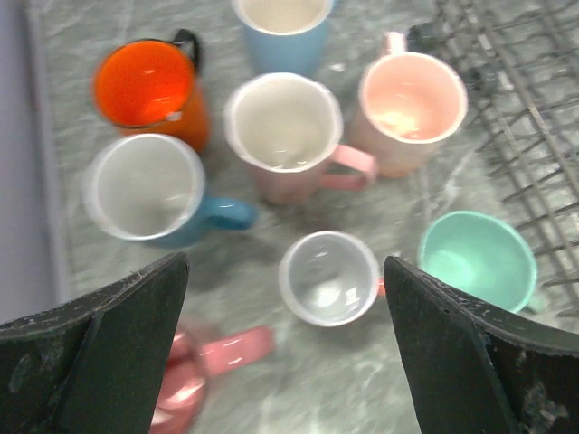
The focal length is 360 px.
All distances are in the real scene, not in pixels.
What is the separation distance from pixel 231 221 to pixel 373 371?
0.187 meters

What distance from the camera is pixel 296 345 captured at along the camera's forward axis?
0.326m

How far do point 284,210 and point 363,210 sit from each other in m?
0.080

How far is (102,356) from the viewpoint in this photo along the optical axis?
84 mm

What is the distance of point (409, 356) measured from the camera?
0.122 metres

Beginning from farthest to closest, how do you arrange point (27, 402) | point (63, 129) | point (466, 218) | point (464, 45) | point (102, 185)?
point (464, 45)
point (63, 129)
point (466, 218)
point (102, 185)
point (27, 402)

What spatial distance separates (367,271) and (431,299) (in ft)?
0.528

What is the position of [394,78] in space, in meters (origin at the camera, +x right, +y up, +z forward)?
(0.098, 0.130, 0.325)

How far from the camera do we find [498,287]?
0.308 metres

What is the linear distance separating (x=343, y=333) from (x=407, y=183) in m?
0.166

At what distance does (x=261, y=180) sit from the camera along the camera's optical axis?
10.83 inches

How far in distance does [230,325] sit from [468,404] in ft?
0.888

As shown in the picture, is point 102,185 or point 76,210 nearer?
point 102,185

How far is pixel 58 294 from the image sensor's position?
0.351 meters

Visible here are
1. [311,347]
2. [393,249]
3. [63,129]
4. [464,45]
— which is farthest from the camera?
[464,45]

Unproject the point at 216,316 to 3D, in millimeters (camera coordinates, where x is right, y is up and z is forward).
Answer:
(-67, -92, 332)

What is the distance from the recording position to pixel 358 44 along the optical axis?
414 mm

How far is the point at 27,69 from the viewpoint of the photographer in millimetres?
431

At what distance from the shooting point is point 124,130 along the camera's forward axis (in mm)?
293

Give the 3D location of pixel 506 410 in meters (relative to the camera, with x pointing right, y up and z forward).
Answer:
(0.043, -0.038, 0.070)

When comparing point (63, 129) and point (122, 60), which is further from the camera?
point (63, 129)

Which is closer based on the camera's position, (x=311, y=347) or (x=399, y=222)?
(x=311, y=347)

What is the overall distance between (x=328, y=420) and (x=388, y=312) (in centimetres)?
11.0
